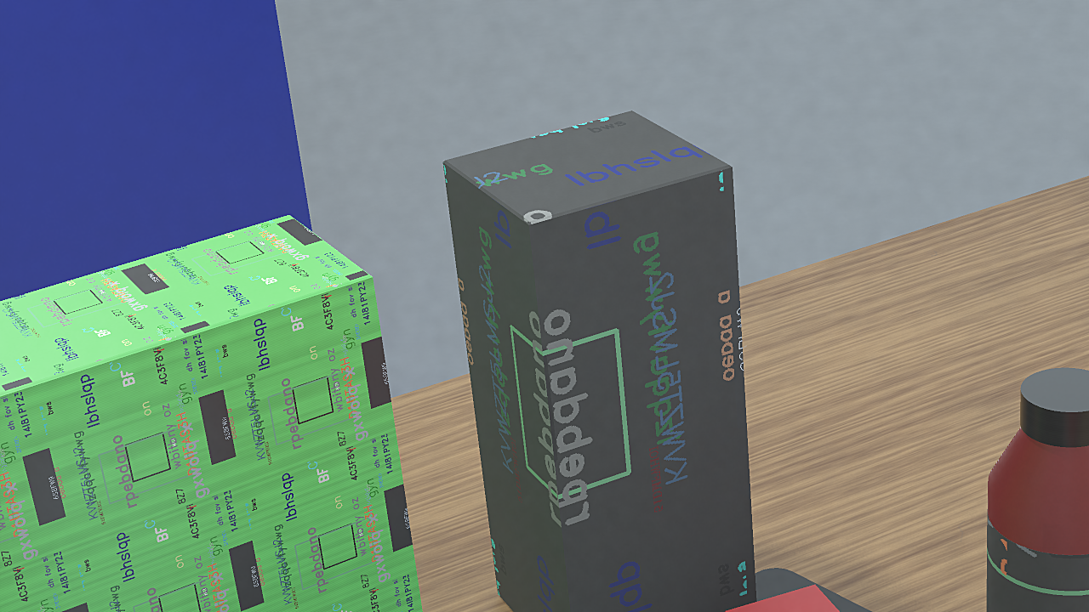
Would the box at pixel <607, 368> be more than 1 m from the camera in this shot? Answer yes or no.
No

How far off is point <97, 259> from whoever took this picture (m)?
2.103

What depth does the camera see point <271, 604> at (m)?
0.572

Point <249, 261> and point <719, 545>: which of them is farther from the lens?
point <719, 545>

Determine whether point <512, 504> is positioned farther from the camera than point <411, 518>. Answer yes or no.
No

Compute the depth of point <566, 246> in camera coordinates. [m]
0.619

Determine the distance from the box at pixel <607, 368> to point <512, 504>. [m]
0.084

